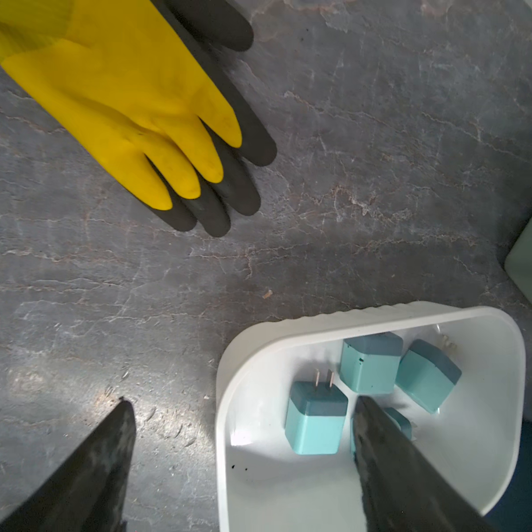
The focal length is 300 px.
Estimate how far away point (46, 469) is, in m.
0.208
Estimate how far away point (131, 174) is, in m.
0.184
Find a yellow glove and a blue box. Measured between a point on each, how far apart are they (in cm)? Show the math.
Yellow glove: pixel (104, 60), depth ≈ 17.4 cm
Blue box: pixel (370, 353), depth ≈ 23.6 cm
Offset across the image ≈ 25.6 cm
Depth offset = 23.6 - 17.4 = 6.2 cm
Total distance = √(offset across the image² + depth offset²) = √(25.6² + 6.2²) = 26.3 cm
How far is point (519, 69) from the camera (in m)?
0.281
